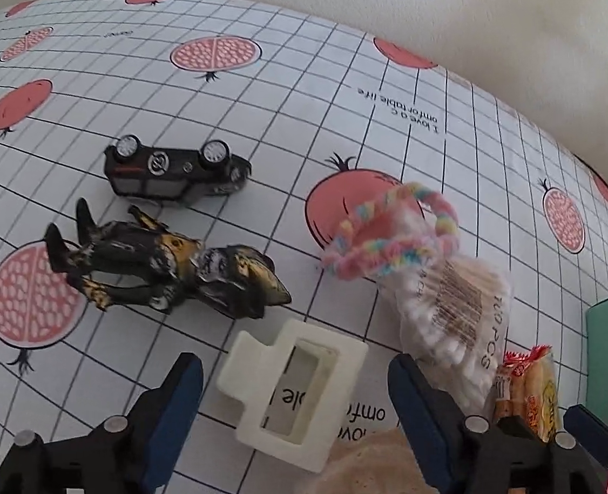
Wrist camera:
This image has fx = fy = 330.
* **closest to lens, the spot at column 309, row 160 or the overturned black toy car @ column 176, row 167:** overturned black toy car @ column 176, row 167
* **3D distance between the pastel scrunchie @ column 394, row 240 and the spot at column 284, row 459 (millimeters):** 90
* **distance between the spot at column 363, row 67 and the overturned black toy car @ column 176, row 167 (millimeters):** 194
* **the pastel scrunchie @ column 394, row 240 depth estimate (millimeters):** 124
